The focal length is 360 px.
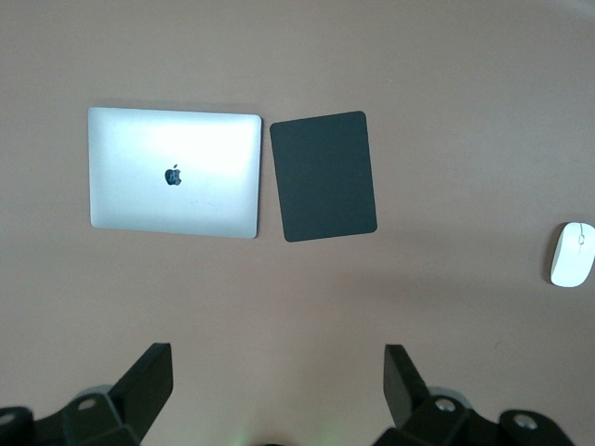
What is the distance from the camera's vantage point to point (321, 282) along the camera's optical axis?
653mm

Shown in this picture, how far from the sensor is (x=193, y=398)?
69.9cm

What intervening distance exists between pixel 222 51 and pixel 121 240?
381mm

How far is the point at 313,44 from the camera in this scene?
1.951 ft

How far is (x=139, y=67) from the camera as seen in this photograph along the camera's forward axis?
0.614 metres

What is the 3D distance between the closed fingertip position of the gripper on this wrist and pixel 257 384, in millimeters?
580

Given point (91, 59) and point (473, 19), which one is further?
point (91, 59)

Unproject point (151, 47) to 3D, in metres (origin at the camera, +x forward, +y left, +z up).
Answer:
(0.608, 0.254, 0.305)

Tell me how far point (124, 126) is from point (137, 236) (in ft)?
0.639

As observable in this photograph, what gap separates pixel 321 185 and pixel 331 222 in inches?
2.66

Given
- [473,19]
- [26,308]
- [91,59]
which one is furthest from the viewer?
[26,308]

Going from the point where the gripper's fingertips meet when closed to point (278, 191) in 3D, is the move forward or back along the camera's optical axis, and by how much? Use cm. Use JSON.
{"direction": "forward", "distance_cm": 46.8}

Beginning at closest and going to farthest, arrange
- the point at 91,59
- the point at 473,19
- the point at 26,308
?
1. the point at 473,19
2. the point at 91,59
3. the point at 26,308

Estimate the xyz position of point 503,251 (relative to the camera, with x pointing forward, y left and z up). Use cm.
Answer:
(62.9, -35.7, -4.3)

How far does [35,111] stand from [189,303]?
0.436 metres

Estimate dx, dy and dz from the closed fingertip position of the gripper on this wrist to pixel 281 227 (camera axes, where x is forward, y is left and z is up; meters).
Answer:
(0.477, 0.024, 0.062)

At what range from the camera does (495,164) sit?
609 millimetres

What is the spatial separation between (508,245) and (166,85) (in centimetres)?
65.5

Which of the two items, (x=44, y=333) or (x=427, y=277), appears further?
(x=44, y=333)

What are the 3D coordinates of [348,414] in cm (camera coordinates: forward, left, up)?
(68.8, -9.2, -36.1)

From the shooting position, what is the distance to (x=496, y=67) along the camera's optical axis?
587 mm

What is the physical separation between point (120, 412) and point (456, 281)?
2.061 ft

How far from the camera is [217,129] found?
2.011 feet

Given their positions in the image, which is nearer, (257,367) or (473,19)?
(473,19)

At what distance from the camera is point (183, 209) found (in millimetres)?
639

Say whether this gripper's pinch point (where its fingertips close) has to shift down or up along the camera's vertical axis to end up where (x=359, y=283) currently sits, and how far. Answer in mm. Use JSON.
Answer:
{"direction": "down", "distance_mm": 40}

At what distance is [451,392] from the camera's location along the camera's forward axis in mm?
671
